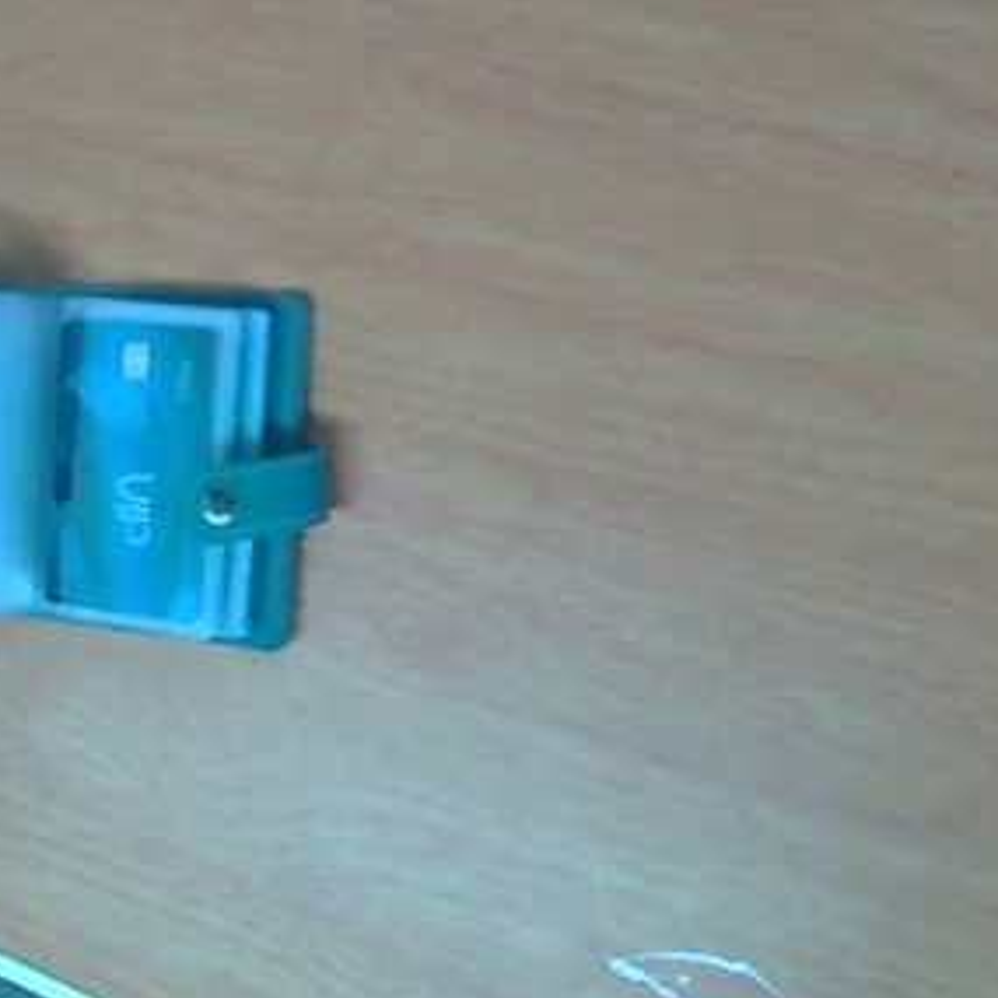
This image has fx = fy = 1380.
how long is the thing, the teal card
a) 148 millimetres
b) 92 millimetres
Answer: b)
From the camera, how far is the teal card?
a) 703 millimetres
b) 405 millimetres
c) 1221 millimetres
Answer: b)
Work out how far the small white scuff seen at [702, 992] is from the teal card seen at [134, 491].
a) 209 millimetres
b) 464 millimetres
c) 311 millimetres
Answer: a)
